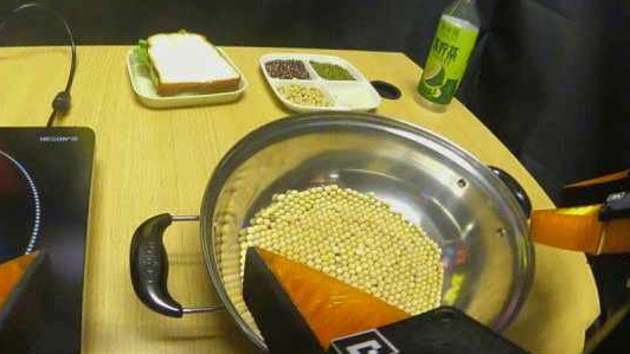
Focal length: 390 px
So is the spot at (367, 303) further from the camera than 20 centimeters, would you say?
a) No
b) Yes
a) No
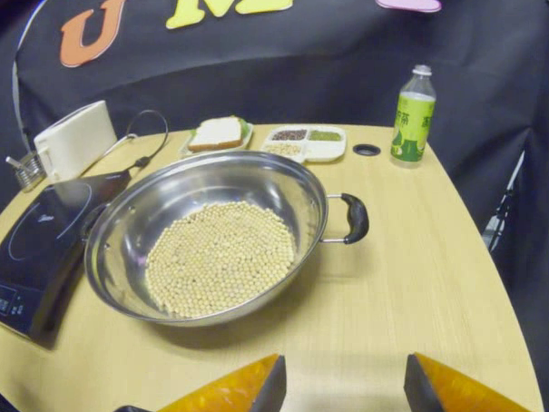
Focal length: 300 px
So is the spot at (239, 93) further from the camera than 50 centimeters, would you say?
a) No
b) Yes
b) Yes
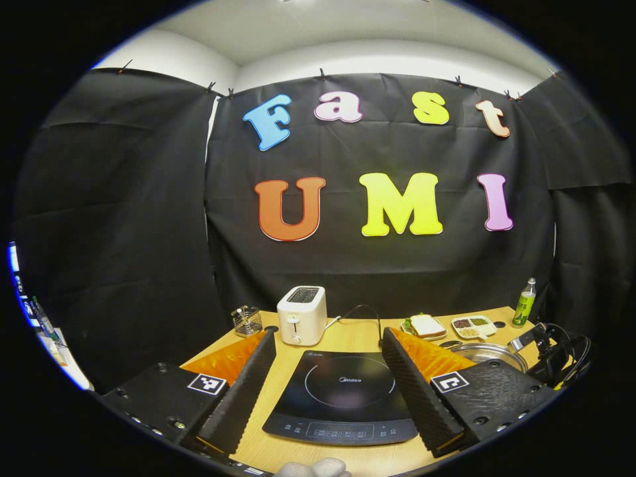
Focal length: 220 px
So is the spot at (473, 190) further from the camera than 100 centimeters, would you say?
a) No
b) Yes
a) No
